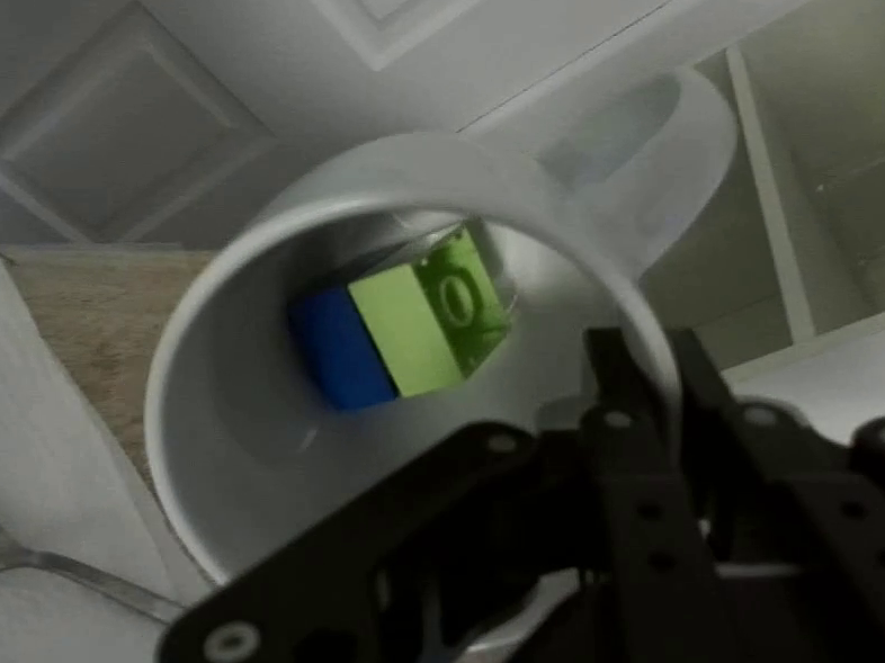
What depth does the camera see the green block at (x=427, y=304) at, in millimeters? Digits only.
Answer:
196
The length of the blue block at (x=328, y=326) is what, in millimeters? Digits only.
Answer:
32
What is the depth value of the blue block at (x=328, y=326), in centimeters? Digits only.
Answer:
20
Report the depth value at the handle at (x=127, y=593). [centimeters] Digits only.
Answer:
26
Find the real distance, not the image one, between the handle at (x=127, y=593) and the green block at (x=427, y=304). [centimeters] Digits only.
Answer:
15
